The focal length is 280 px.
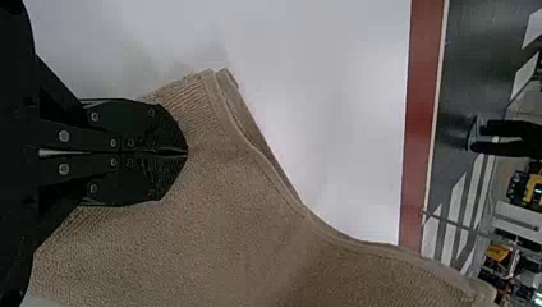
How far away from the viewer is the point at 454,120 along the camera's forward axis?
2.900m

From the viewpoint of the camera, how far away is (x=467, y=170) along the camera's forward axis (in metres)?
3.718

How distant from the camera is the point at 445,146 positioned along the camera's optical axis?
2914mm

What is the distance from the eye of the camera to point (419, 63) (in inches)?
82.16

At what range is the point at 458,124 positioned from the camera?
9.878 feet

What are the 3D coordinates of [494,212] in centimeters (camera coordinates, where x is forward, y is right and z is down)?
(573.8, 466.9, 127.0)

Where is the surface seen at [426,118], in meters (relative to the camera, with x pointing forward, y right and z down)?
(2.418, 1.362, -0.299)

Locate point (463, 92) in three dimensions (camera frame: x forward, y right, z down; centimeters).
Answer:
(288.2, 202.0, -62.7)

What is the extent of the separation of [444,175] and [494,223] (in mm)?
4303

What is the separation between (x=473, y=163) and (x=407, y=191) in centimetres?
203.8

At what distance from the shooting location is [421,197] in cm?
279.2

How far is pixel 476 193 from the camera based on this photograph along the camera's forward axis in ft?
14.224

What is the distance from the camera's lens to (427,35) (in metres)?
2.059

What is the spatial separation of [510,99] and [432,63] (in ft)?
10.658

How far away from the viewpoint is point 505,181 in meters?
5.683

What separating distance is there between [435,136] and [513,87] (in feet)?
9.213
